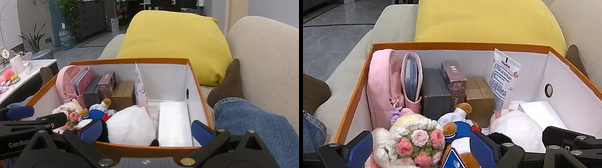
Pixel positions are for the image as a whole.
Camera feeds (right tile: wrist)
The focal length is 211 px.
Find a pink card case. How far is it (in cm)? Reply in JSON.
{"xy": [411, 77], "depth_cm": 25.9}
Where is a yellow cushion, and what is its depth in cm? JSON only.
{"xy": [483, 9], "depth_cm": 48.2}
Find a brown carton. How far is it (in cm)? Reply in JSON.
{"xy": [481, 94], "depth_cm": 29.0}
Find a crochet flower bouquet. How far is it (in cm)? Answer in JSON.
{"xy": [418, 145], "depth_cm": 19.8}
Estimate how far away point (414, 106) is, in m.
0.259
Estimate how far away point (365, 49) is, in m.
0.645
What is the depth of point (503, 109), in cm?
29.1
